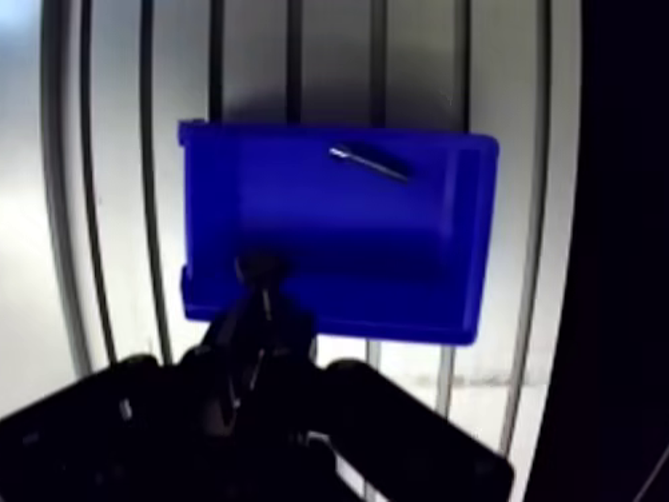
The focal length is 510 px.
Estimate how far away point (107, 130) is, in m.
0.306
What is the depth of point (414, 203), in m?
0.305
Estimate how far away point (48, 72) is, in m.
0.289
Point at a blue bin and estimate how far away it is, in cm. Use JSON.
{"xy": [381, 238], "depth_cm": 31.2}
